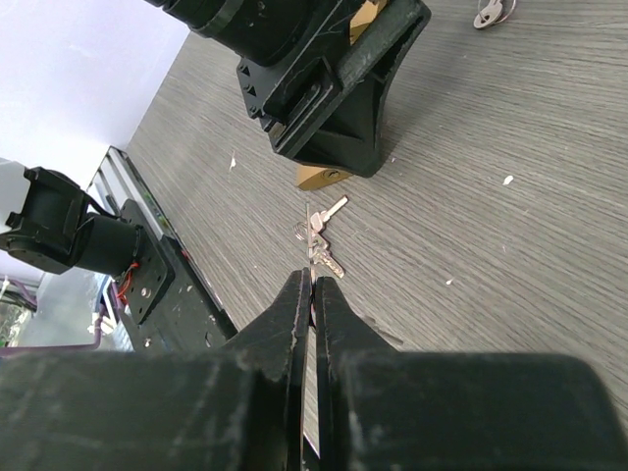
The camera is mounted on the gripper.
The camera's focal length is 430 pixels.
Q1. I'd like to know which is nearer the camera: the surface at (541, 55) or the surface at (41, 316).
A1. surface at (541, 55)

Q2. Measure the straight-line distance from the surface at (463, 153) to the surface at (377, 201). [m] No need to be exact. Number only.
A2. 0.06

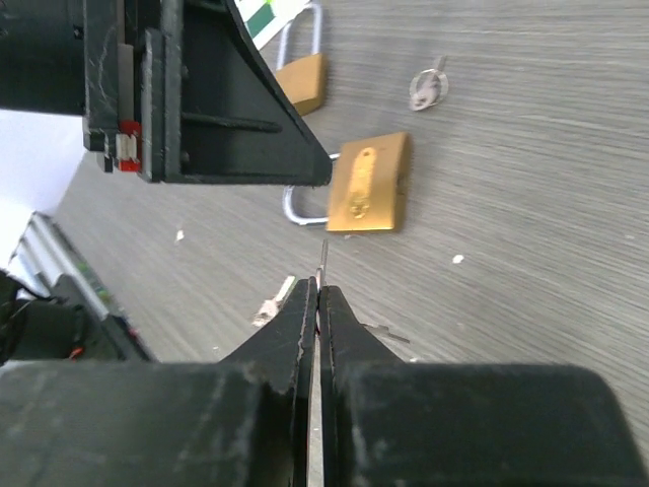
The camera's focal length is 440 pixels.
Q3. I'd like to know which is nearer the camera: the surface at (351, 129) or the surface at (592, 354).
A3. surface at (592, 354)

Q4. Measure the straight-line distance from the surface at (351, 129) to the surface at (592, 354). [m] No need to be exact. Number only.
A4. 0.22

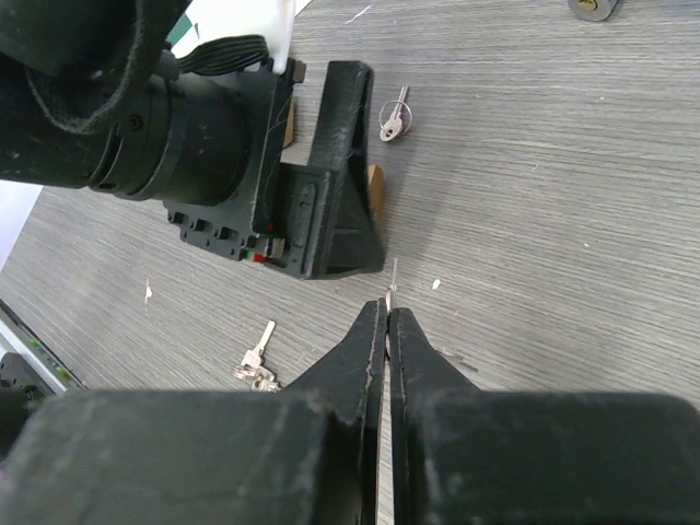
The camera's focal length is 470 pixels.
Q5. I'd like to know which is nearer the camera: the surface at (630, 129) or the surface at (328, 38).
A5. surface at (630, 129)

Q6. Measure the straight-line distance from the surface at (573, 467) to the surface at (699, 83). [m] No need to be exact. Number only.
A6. 0.26

